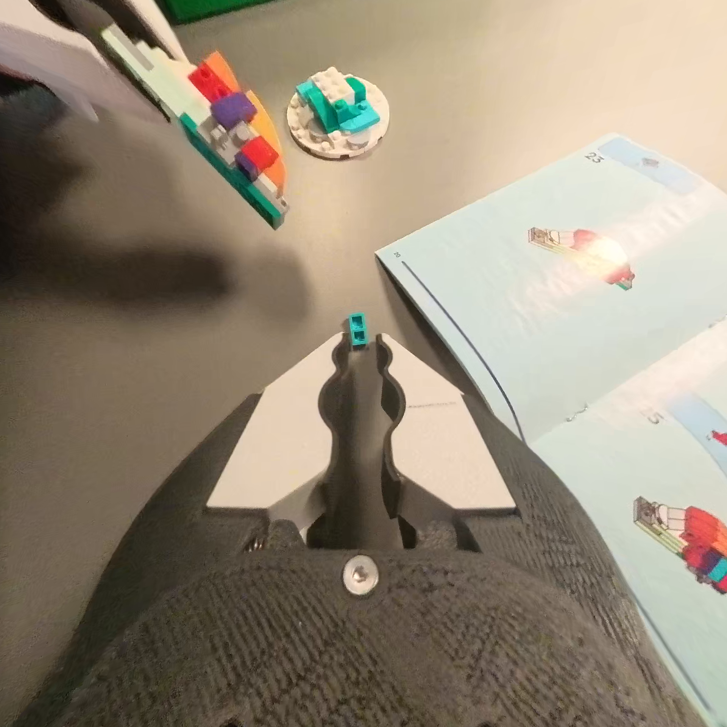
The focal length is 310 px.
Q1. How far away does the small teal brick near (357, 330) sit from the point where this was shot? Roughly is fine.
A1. Approximately 153 millimetres.

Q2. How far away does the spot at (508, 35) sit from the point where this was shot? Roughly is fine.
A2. Approximately 215 millimetres.

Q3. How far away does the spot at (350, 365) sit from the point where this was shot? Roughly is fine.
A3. Approximately 153 millimetres.

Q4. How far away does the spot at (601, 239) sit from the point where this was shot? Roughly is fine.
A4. Approximately 157 millimetres.

